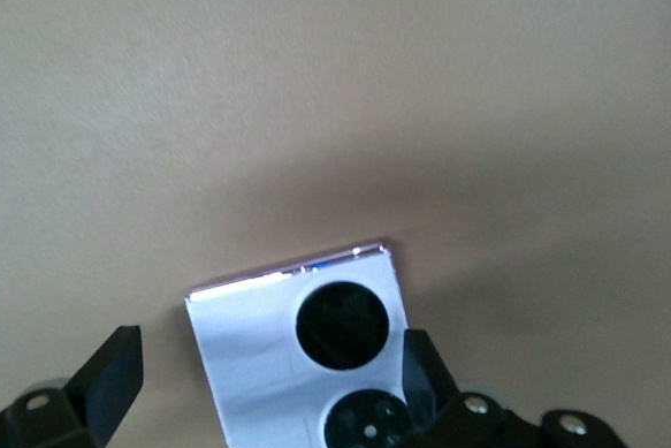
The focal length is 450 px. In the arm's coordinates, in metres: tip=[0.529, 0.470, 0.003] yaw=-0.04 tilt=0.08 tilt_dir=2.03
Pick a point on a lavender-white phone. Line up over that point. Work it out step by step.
Lavender-white phone: at (299, 344)
Spot straight below the gripper: (276, 340)
Error right in the image ≈ 0.009 m
Error up in the image ≈ -0.001 m
Image right, in the arm's axes = (cos(yaw), sin(yaw)) = (cos(-0.04), sin(-0.04)) = (0.999, -0.040)
Image up, in the arm's axes = (-sin(yaw), cos(yaw)) = (0.040, 0.999)
Move = error right × image right + error up × image up = 0.009 × (0.999, -0.040) + (-0.001) × (0.040, 0.999) = (0.009, -0.001) m
Goal = tip + move = (0.529, 0.470) + (0.009, -0.001) = (0.538, 0.469) m
Length of the move = √(0.009² + (-0.001)²) = 0.009 m
Lined up before the move (within 0.02 m)? 0.009 < 0.02, so yes
